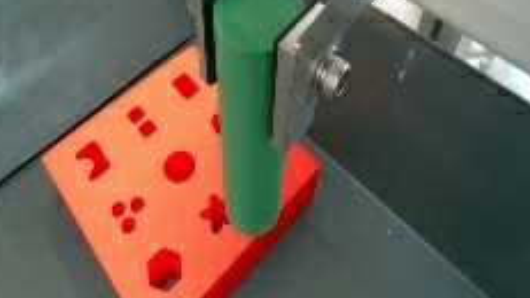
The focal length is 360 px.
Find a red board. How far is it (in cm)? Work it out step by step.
Position in the image: (141, 179)
Endpoints: (85, 124), (247, 272)
Size in pixels = sqrt((247 - 85)^2 + (272 - 124)^2) = 219 px
Physical size: about 23.4 cm
Distance = focal length * physical size / size in pixels = 360 * 23.4 / 219 = 38.5 cm
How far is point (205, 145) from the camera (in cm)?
41.0
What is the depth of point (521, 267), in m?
0.339
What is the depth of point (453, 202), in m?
0.369
